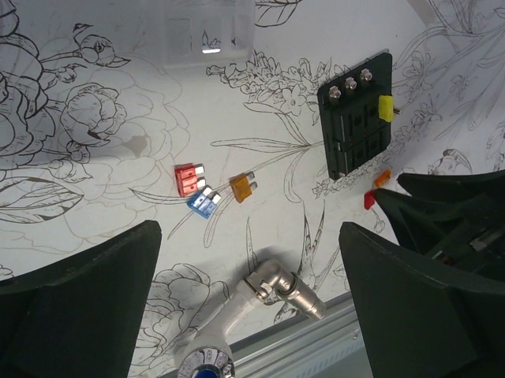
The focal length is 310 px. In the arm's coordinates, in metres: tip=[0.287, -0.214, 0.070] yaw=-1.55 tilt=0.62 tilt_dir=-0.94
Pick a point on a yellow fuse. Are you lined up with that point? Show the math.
Yellow fuse: at (242, 188)
Where the gripper would land if lowered vertically: (193, 175)
Error right in the picture: about 0.035 m
Error up in the picture: about -0.021 m
Picture right, in the arm's axes = (cos(yaw), sin(yaw)) = (cos(-1.55), sin(-1.55)) = (0.021, -1.000)
Picture up, in the arm's axes = (-sin(yaw), cos(yaw)) = (1.000, 0.021)
Move = error right * picture right + error up * picture up = 0.035 * (0.021, -1.000) + (-0.021) * (1.000, 0.021) = (-0.020, -0.035) m
Target = tip + move = (0.287, -0.214) + (-0.020, -0.035) = (0.267, -0.249) m
Length of the move = sqrt((-0.020)^2 + (-0.035)^2) = 0.040 m
Lined up (within 0.02 m)? 0.040 >= 0.02, so no
